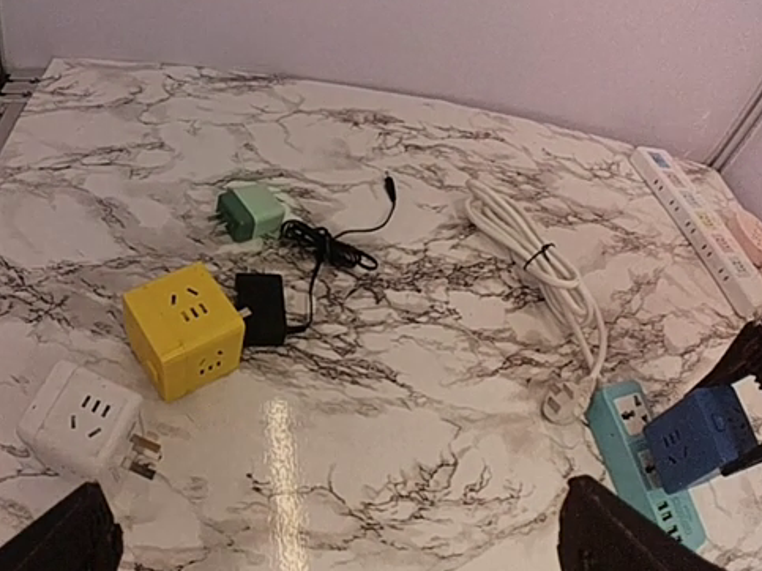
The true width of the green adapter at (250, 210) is 0.05 m.
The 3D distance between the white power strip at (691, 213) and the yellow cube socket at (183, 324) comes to 0.67 m.
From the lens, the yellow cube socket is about 0.31 m away.
